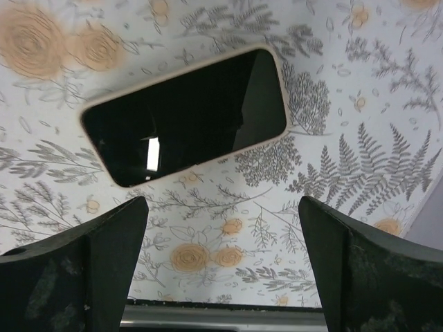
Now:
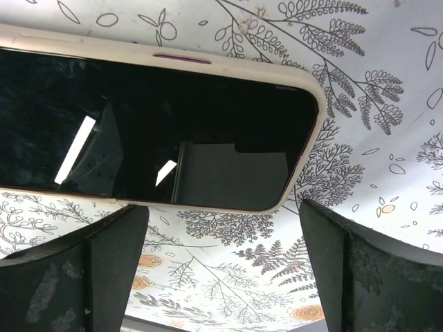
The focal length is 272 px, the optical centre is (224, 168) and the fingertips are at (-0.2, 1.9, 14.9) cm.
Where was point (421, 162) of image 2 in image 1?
[354, 61]
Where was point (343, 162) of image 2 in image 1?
[309, 83]
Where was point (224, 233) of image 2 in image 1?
[271, 173]
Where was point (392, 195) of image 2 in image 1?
[355, 91]
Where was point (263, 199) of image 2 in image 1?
[277, 125]
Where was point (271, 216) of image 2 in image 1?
[292, 143]
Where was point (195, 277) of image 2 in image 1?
[271, 229]
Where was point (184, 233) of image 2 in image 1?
[246, 186]
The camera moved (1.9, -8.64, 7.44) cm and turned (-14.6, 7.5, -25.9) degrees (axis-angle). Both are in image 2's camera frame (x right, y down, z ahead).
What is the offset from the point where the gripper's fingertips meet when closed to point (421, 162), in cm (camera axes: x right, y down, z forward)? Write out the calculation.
Match in image 1: (354, 61)
Lens distortion: small
Without the rotation = (354, 61) rotated by (14.6, -7.5, 25.9) degrees = (375, 51)
Disparity in y = 51 - 162 = -111 px
Pixels from centre = 51 - 168 = -117 px
Depth = (focal length * move down - pixels from centre * move ahead) / disparity = (272 * (-8.64) - (-117) * 7.44) / (-111) = (-2350.08 - (-870.48)) / (-111) = -1479.6 / (-111) = 13.3 cm
Right of the camera: about 9.8 cm
Down from the camera: about -0.3 cm
Offset = (right, down, depth) - fingertips = (9.8, -0.3, 13.3) - (-0.2, 1.9, 14.9) = (10.0, -2.2, -1.6) cm
Would closing now pinch that exact spot? no
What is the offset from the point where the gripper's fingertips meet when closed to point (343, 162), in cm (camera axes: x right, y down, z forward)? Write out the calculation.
Match in image 1: (309, 83)
Lens distortion: small
Without the rotation = (309, 83) rotated by (14.6, -7.5, 25.9) degrees = (324, 50)
Disparity in y = 50 - 162 = -112 px
Pixels from centre = 50 - 168 = -118 px
Depth = (focal length * move down - pixels from centre * move ahead) / disparity = (272 * (-8.64) - (-118) * 7.44) / (-112) = (-2350.08 - (-877.92)) / (-112) = -1472.16 / (-112) = 13.1 cm
Right of the camera = (x - centre x) * depth / focal length = (343 - 224) * 13.1 / 272 = 5.7 cm
Down from the camera = (y - centre y) * depth / focal length = (162 - 168) * 13.1 / 272 = -0.3 cm
Offset = (right, down, depth) - fingertips = (5.7, -0.3, 13.1) - (-0.2, 1.9, 14.9) = (5.9, -2.2, -1.8) cm
Would closing now pinch that exact spot? no
